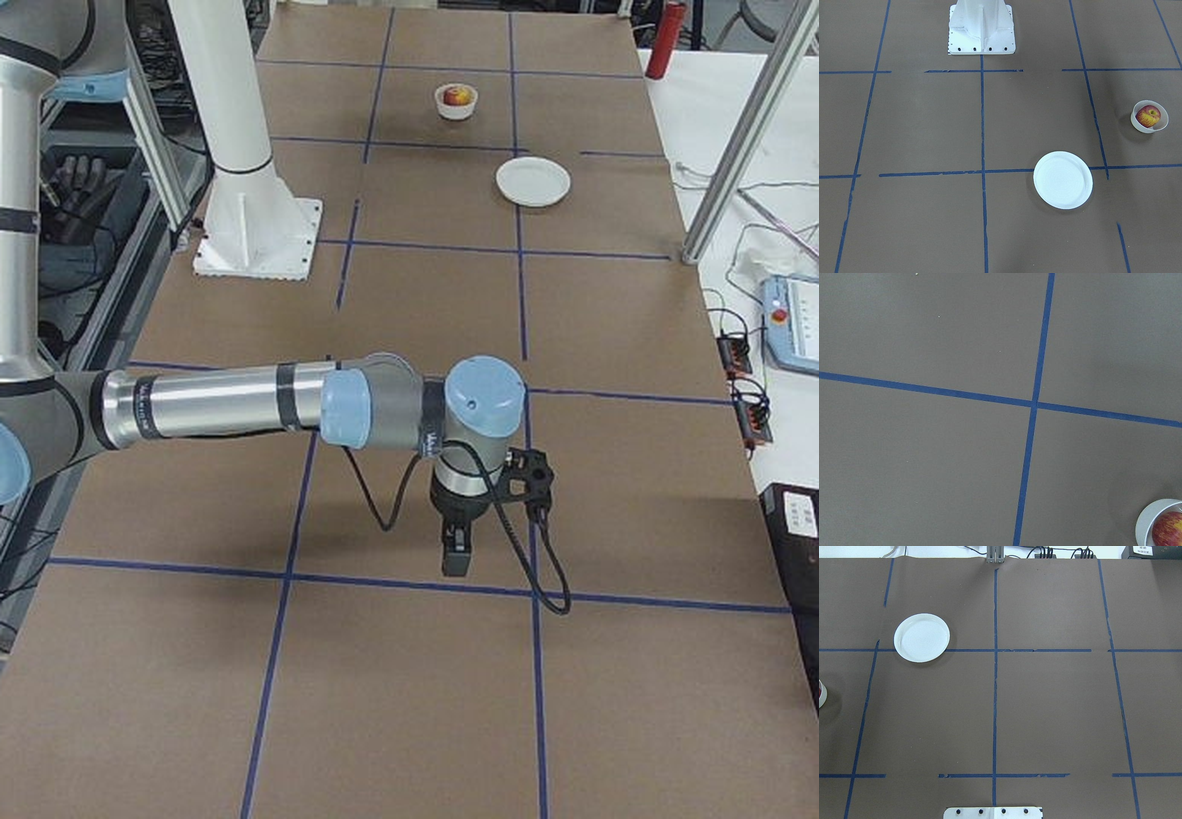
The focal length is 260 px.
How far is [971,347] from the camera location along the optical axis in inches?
15.69

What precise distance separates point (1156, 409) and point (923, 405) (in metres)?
0.361

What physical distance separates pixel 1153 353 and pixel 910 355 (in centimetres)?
37.6

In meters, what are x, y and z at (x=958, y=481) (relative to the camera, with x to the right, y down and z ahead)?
(-0.063, 0.107, 0.399)

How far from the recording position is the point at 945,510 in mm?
398

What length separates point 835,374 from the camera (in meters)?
0.389

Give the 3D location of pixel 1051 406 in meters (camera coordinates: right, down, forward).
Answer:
(0.078, -0.007, 0.405)

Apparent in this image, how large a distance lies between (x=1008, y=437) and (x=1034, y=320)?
0.182 m

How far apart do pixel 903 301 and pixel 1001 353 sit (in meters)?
0.165

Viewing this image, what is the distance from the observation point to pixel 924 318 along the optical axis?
39.5 centimetres

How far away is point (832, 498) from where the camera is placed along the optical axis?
0.389 m

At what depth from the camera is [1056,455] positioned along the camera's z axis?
40.6 centimetres

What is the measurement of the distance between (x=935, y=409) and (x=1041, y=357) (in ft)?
0.591

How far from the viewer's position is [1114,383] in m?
0.409

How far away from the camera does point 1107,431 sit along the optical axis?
40.9cm

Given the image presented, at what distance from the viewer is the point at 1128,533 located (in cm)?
41.2

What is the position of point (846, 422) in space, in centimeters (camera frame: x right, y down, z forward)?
(-22.9, 1.8, 39.0)

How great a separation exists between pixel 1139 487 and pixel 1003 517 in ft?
0.717
